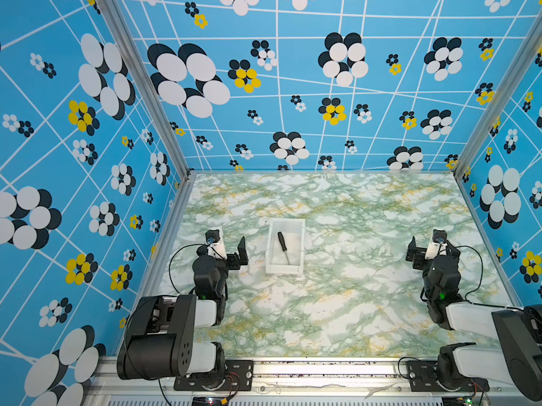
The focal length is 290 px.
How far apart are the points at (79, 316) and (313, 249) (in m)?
0.659
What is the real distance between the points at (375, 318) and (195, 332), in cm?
52.8
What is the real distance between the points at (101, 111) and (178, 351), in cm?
67.7
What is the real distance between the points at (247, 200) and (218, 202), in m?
0.115
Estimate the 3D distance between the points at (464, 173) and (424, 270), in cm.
63.5
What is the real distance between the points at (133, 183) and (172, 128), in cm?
28.6
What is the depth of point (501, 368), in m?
0.508
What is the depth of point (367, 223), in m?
1.059
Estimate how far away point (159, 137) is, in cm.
107.7
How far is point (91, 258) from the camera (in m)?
0.745
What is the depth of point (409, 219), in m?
1.073
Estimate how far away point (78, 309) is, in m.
0.697
